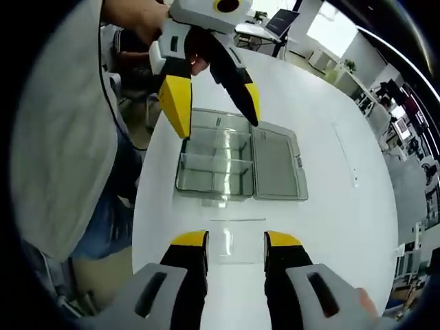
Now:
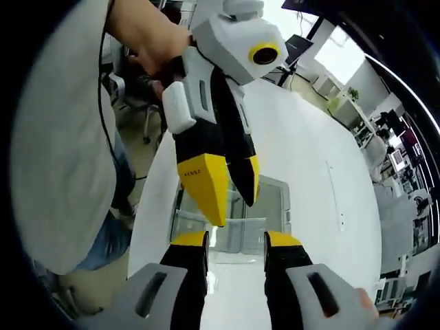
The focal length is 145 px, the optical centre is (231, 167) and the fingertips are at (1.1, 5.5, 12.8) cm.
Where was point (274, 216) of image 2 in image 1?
[285, 163]
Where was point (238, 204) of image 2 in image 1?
[246, 149]
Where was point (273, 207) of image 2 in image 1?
[283, 155]
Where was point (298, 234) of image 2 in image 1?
[313, 183]
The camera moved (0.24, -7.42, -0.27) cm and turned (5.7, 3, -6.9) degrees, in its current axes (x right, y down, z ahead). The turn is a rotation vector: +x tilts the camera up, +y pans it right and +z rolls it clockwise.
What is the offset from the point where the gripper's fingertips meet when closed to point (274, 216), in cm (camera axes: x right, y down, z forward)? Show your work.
In image 1: (285, 163)
Lens distortion: too large to triangulate
Depth by eye ≈ 30.1 cm
Right of the camera ≈ 9.6 cm
Down from the camera ≈ 10.9 cm
Offset = (right, down, depth) − fingertips = (9.6, 10.9, 30.1) − (1.1, 5.5, 12.8) = (8.5, 5.4, 17.3) cm
Would the fingertips close on that exact spot? no
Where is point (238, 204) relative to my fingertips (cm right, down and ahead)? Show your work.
In image 1: (246, 149)
Lens distortion: small
With the camera's turn undone = (246, 149) rotated by (-5.7, -3, 6.9) degrees = (239, 165)
Parallax in y = 165 − 204 = -39 px
Pixels from centre = 165 − 167 = -2 px
Depth = (focal length × move down − pixels from centre × move ahead) / parallax = (145 × (-7.42) − (-2) × (-0.27)) / (-39) = (-1075.9 − 0.54) / (-39) = -1076.44 / (-39) = 27.6 cm
Right of the camera = (x − centre x) × depth / focal length = (238 − 231) × 27.6 / 145 = 1.3 cm
Down from the camera = (y − centre y) × depth / focal length = (204 − 167) × 27.6 / 145 = 7.0 cm
Offset = (right, down, depth) − fingertips = (1.3, 7.0, 27.6) − (1.1, 5.5, 12.8) = (0.2, 1.5, 14.8) cm
Would the fingertips close on that exact spot? no
